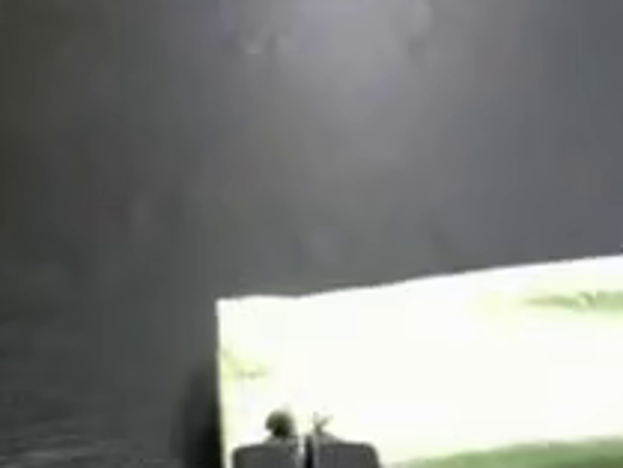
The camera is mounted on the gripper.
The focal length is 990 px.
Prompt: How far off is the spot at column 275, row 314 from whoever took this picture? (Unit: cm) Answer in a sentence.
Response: Looking through the camera, the spot at column 275, row 314 is about 29.6 cm away.

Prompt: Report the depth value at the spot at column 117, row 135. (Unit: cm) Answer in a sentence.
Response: The distance between the lens and the spot at column 117, row 135 is 42.4 cm.

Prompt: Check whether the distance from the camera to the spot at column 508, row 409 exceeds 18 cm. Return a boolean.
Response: true

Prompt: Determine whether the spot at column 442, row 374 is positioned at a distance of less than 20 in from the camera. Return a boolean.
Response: true

